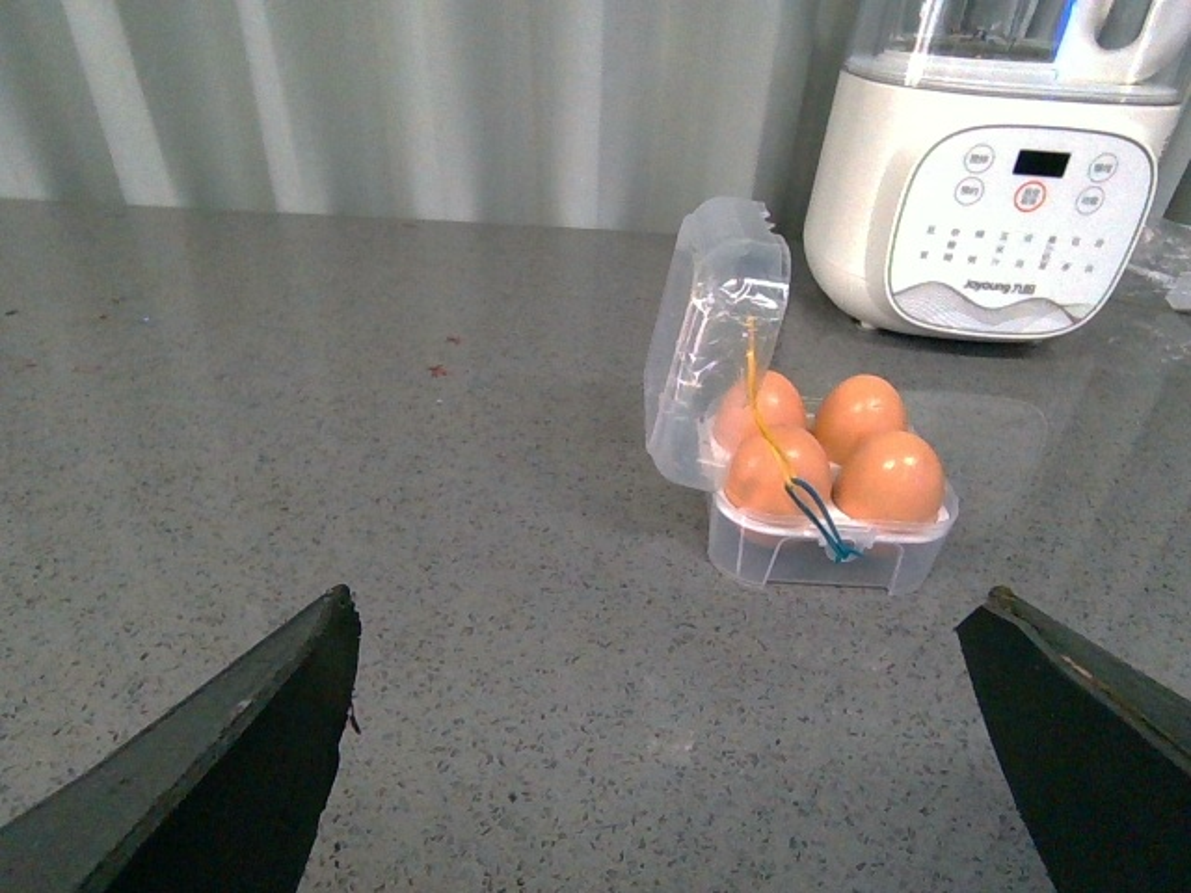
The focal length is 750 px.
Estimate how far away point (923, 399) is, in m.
0.473
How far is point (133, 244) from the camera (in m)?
0.668
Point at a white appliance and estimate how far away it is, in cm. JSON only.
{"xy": [998, 131], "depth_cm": 44.1}
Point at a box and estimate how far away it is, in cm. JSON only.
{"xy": [726, 296], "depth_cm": 24.4}
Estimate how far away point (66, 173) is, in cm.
74.7
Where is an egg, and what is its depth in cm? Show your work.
Location: (890, 482)
Edges: (838, 477), (944, 477)
Size in pixels = 944 - 838 = 106 px
True size ~ 4.1 cm
Distance = focal length * true size / size in pixels = 750 * 4.1 / 106 = 29.0 cm
